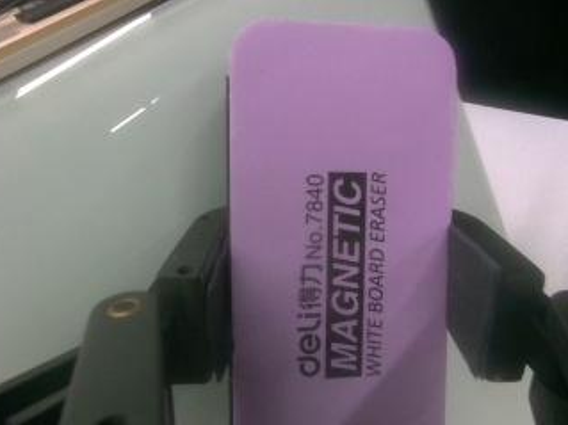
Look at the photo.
<question>i need the depth for point (446, 72)</question>
<answer>8.3 centimeters.</answer>
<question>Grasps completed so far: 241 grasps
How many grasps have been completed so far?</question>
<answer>241 grasps have been completed so far.</answer>
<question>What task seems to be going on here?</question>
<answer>Gripping a whiteboard eraser</answer>
<question>What's the depth to the eraser at (342, 219)?</question>
<answer>8.3 centimeters.</answer>
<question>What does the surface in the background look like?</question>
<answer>It is a smooth, shiny, pale grey-green surface.</answer>
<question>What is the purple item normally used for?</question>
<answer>Wiping marks off a board</answer>
